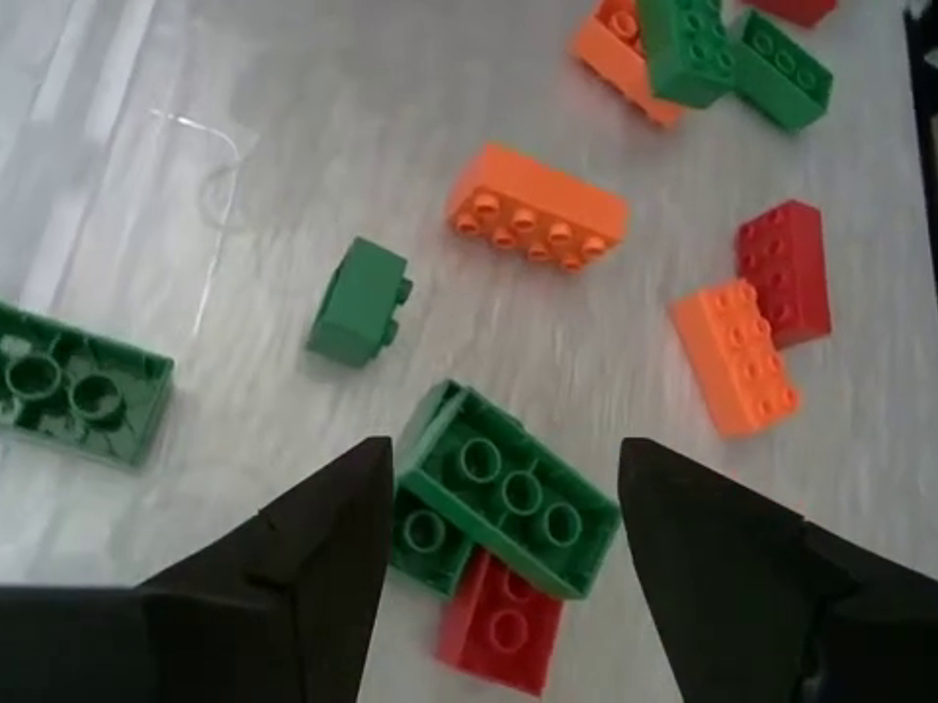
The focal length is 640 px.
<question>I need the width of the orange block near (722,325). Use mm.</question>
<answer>It's about 35 mm across.</answer>
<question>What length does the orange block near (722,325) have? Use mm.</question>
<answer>About 64 mm.</answer>
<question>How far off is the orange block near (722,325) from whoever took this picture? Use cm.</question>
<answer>Depth: 27 cm.</answer>
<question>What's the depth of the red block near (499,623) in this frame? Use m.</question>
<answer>Maybe 0.20 m.</answer>
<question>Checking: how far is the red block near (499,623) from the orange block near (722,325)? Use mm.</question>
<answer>161 mm or so.</answer>
